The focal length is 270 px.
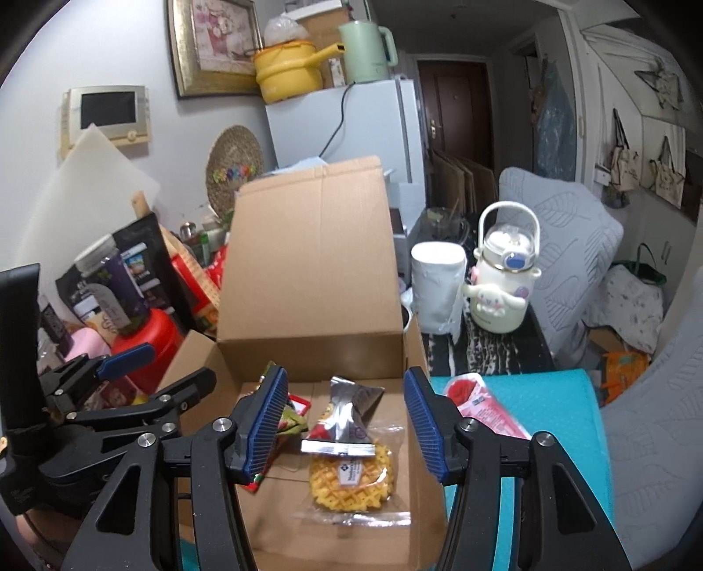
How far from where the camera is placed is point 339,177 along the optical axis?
1.152 ft

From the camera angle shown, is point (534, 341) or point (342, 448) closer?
point (342, 448)

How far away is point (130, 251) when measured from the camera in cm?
28.0

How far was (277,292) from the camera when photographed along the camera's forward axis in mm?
317

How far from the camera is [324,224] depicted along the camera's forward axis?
1.087 feet

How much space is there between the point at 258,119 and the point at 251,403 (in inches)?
42.11

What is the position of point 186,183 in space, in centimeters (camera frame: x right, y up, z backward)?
(-41.6, 30.4, -57.0)

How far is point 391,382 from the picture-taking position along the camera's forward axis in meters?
0.328

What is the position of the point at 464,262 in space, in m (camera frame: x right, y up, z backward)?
(0.160, 0.051, -0.339)

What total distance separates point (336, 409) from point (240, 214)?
29.9 centimetres

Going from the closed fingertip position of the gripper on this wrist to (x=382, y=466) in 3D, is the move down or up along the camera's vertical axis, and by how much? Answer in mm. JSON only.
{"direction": "down", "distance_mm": 123}

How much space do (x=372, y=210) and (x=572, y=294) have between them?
1.214ft

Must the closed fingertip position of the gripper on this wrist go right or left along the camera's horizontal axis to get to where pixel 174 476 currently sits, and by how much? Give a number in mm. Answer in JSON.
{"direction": "left", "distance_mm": 59}

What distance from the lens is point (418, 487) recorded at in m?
0.155

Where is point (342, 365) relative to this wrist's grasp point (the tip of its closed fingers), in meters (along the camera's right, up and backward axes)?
(-0.006, -0.044, -0.193)

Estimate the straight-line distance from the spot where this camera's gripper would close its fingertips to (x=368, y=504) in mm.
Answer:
164

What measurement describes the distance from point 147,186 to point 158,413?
54.6cm

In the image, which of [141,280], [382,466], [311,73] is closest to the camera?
[382,466]

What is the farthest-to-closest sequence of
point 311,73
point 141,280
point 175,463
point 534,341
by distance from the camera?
point 311,73 > point 534,341 > point 141,280 > point 175,463

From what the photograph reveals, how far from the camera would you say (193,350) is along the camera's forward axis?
0.923 feet

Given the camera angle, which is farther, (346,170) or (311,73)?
(311,73)

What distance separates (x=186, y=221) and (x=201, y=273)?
33.2 centimetres

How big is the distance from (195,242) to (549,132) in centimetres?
205.2

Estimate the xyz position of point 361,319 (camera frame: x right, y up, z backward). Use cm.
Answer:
(1.7, -2.1, -29.0)

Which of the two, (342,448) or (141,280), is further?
(141,280)

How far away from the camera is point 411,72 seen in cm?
244.0

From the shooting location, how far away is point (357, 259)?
309 millimetres
